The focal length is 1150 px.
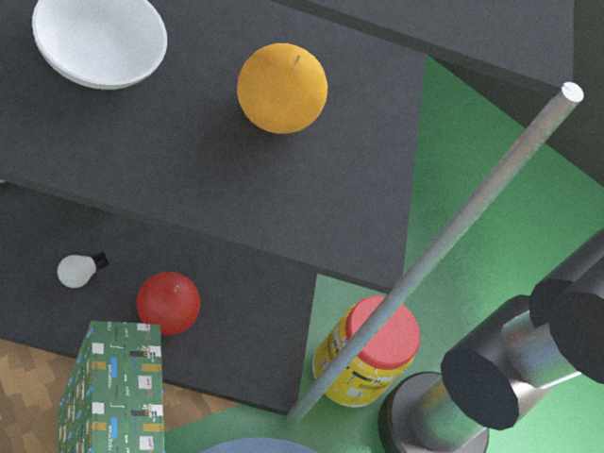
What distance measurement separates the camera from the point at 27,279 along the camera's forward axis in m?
1.205

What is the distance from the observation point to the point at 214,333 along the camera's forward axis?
1.244 meters

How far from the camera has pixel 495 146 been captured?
5.015ft

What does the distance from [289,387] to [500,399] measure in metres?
0.259

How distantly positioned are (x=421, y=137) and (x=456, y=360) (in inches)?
18.48

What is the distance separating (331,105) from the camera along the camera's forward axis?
107.1 cm

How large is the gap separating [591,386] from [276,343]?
1.308 feet

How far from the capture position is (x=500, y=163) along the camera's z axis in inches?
32.46

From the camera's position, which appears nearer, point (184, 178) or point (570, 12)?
point (570, 12)

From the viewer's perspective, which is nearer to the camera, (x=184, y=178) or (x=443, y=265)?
(x=184, y=178)

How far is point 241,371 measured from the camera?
1.231m

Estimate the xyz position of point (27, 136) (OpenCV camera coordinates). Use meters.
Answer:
(-0.225, -0.074, 0.949)

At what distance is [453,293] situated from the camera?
138.5 cm

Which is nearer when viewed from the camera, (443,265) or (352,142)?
(352,142)

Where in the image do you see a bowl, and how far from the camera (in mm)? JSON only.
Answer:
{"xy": [100, 40], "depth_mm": 1018}

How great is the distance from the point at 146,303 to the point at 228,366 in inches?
4.60

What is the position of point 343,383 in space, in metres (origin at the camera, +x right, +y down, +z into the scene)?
(0.043, 0.166, 1.220)

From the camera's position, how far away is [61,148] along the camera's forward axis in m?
0.954
